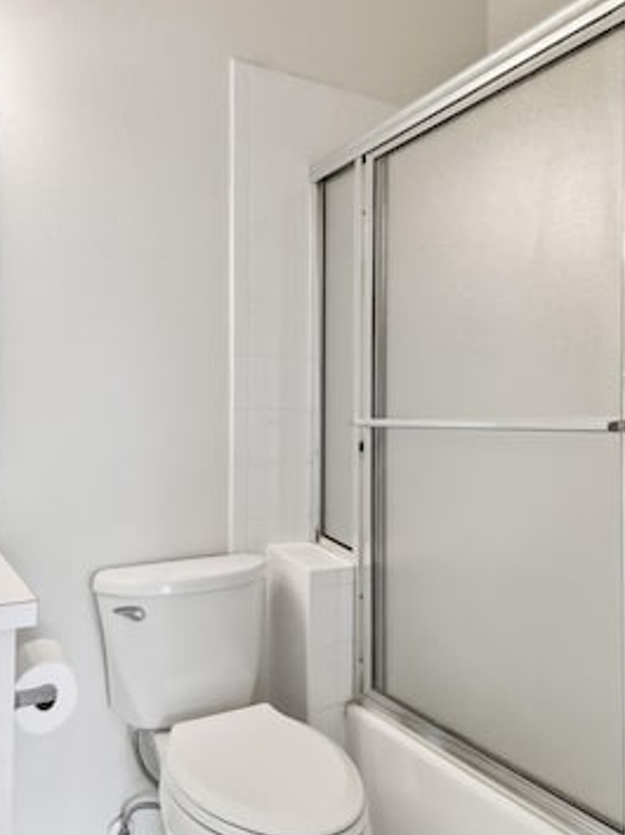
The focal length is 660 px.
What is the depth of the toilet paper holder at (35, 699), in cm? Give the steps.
Endpoints: (14, 697), (56, 698)
True size ≈ 8.6 cm
Apparent size = √((56 - 14)² + (698 - 697)²) = 42 px
Depth = focal length · true size / apparent size = 660 · 8.6 / 42 = 135.1 cm
